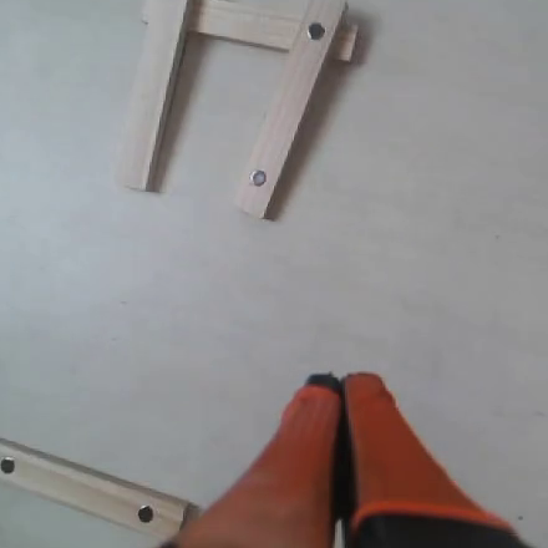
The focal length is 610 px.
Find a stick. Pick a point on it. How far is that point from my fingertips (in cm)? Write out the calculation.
Where the fingertips would meet: at (344, 419), depth ≈ 12.0 cm
Stick: at (81, 485), depth ≈ 29.7 cm
Ahead = object depth - fingertip depth = 29.7 - 12.0 = 17.7 cm
Right of the fingertips ≈ -12.7 cm
Down from the fingertips ≈ 7.8 cm
Total distance = √(ahead² + right² + down²) = √(17.7² + (-12.7)² + 7.8²) = 23.1 cm
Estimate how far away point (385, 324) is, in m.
0.28
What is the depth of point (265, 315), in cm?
29.3
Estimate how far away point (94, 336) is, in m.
0.30
